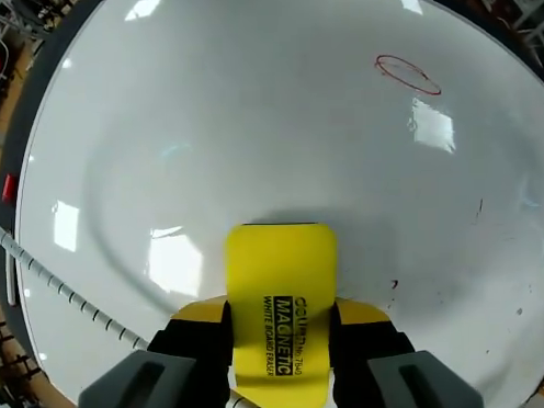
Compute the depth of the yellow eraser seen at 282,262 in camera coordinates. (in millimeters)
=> 94mm
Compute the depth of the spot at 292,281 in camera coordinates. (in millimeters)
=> 93mm
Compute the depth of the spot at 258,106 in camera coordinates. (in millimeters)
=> 132mm
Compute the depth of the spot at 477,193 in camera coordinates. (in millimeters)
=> 120mm
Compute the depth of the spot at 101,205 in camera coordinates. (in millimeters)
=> 134mm
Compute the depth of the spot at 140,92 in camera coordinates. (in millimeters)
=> 139mm
